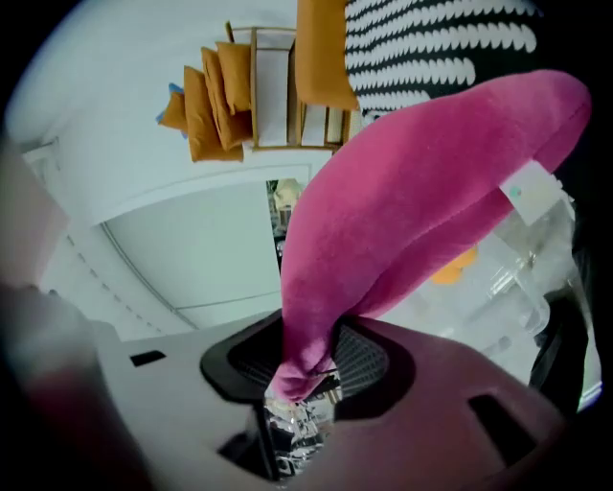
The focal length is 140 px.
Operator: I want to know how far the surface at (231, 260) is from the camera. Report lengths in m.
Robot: around 1.558 meters
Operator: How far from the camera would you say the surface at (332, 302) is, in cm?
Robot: around 7.7 centimeters
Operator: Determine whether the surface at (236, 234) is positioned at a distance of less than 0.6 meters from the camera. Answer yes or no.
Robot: no
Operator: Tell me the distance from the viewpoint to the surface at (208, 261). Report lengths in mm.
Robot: around 1471 millimeters
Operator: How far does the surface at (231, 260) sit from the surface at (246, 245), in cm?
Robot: around 28.2 centimeters
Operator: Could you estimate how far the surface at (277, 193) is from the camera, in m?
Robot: around 1.095 meters
